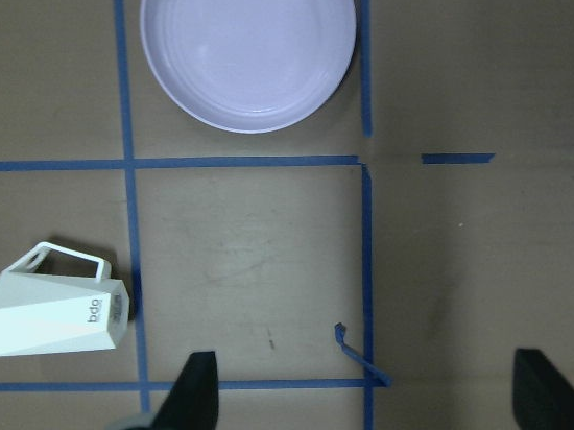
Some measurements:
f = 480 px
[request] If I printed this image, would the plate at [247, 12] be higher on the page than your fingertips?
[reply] yes
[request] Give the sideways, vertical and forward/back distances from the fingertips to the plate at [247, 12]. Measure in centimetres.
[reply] left 9.3 cm; up 18.8 cm; forward 32.7 cm
